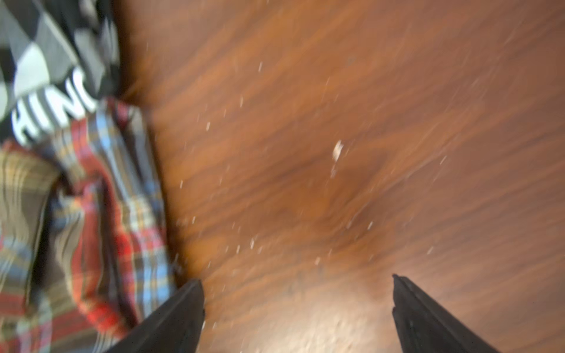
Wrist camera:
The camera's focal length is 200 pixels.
left or right the multicolour plaid garment at (101, 280):
left
tool tip to the multicolour plaid garment at (101, 280) along axis (cm):
3.9
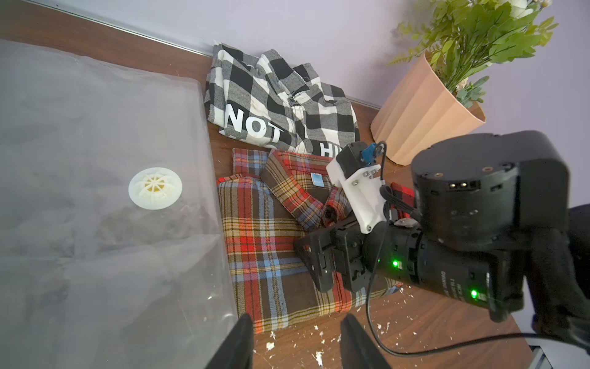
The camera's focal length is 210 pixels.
left or right the black-and-white check shirt at (271, 105):
left
tool tip to the black-and-white check shirt at (271, 105) along axis (cm):
32.2
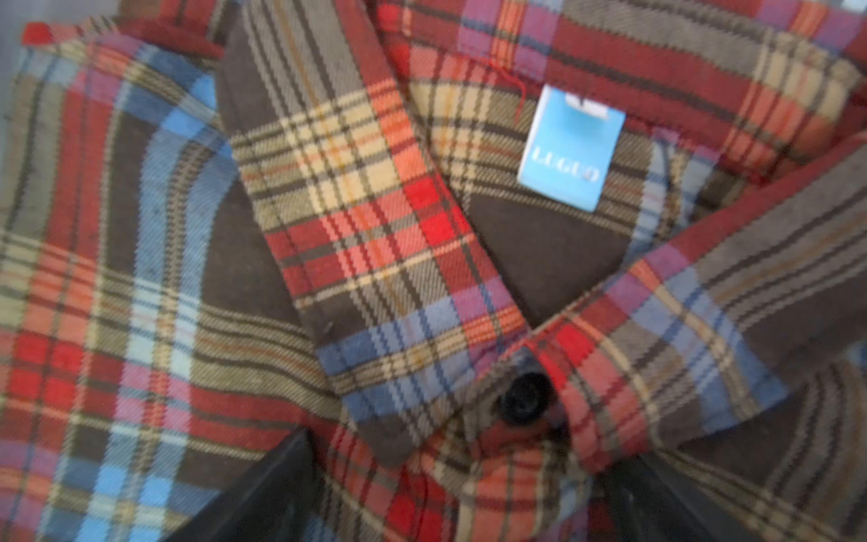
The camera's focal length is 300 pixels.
left or right the plaid shirt at (284, 254):
left
tool tip to the plaid shirt at (284, 254) along axis (cm):
1.0
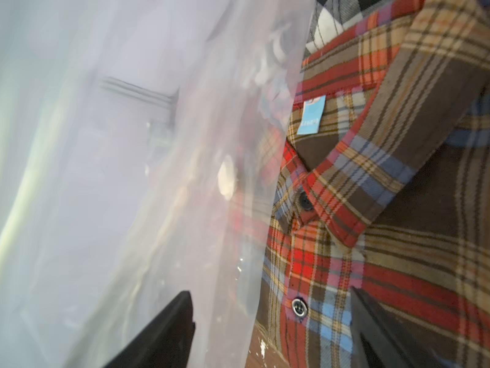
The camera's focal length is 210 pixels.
left or right the multicolour plaid garment at (470, 161):
right
tool tip to the multicolour plaid garment at (470, 161) along axis (cm):
3.4
